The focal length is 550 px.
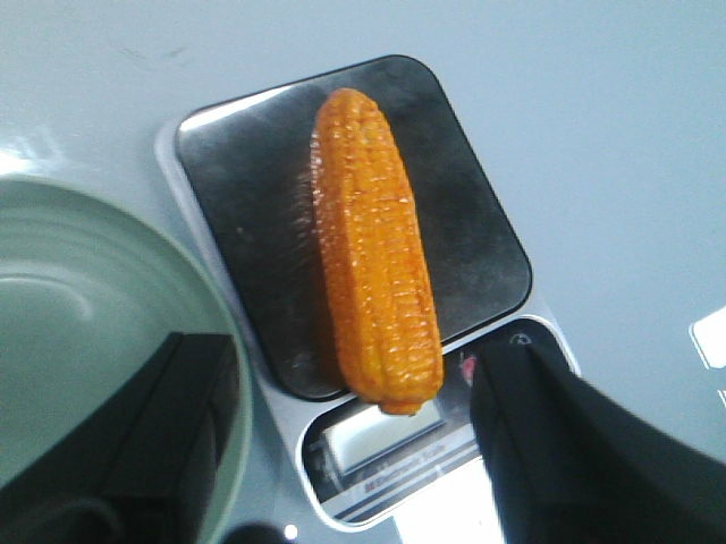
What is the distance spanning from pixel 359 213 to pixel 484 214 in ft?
0.272

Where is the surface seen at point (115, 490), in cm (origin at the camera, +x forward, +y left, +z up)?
(7.2, 3.2, -3.1)

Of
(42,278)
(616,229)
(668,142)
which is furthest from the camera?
(668,142)

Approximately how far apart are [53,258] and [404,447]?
0.575ft

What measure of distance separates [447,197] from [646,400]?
0.164m

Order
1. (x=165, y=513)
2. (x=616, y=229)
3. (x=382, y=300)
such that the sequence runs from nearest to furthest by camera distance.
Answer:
(x=165, y=513), (x=382, y=300), (x=616, y=229)

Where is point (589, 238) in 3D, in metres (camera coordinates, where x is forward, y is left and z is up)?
(0.328, -0.132, 0.005)

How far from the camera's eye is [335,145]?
222 mm

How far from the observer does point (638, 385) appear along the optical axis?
311mm

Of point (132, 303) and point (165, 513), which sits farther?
point (132, 303)

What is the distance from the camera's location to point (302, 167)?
254 mm

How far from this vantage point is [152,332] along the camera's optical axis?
250mm

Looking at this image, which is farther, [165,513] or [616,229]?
[616,229]

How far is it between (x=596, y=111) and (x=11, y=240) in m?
0.328

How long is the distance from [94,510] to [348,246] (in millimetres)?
148

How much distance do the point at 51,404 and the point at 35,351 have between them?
23 mm

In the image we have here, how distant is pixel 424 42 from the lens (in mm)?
333

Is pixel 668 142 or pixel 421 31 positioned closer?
pixel 421 31

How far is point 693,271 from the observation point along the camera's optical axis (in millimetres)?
339

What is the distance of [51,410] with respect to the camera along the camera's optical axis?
23.3 cm

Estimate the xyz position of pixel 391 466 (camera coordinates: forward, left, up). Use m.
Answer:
(0.246, -0.012, -0.097)

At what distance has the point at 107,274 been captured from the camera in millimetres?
249

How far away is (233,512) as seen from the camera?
0.247m
